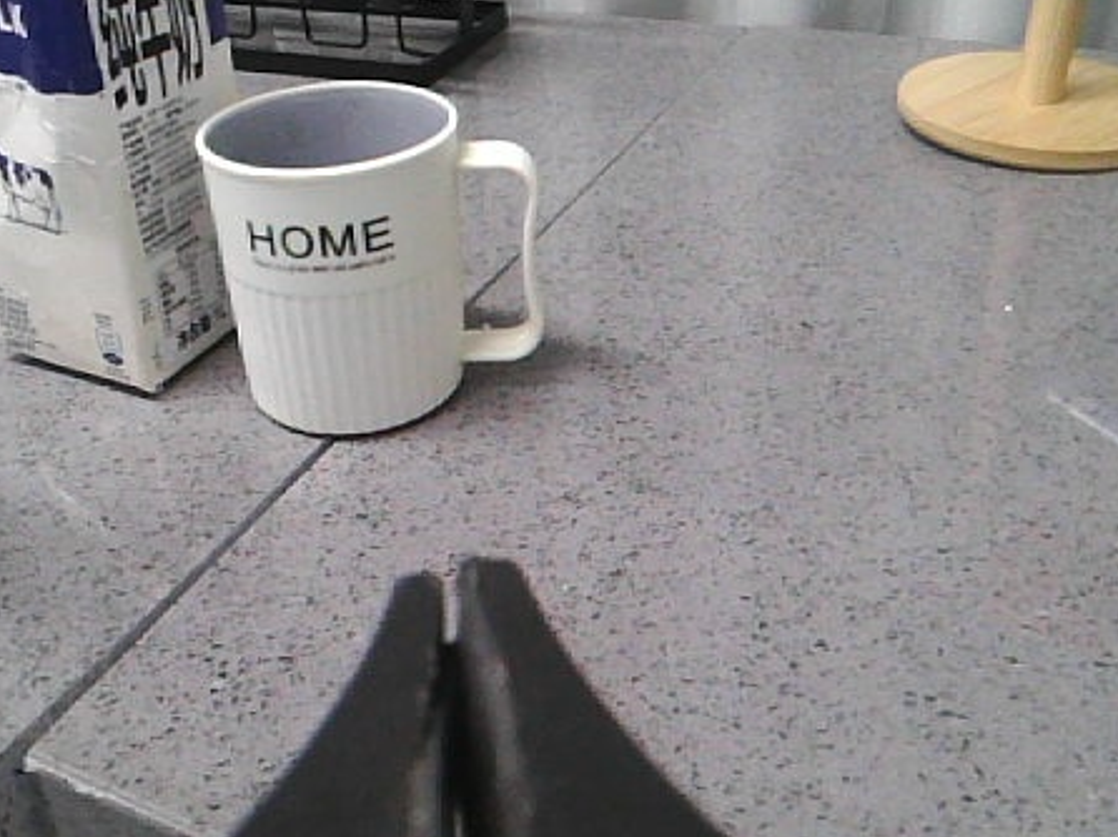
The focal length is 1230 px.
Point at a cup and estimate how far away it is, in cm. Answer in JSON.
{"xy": [332, 179], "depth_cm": 35.5}
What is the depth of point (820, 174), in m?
0.565
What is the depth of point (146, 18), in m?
0.382
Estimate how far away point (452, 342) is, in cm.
41.0
